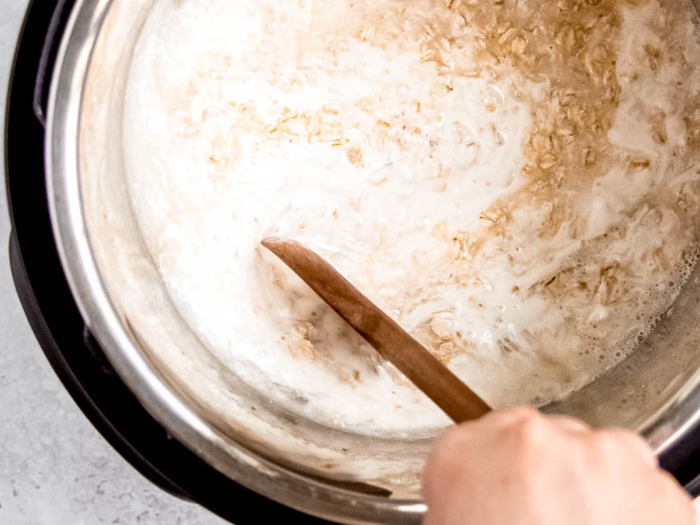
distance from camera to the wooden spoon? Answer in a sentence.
It's about 0.469 meters away.
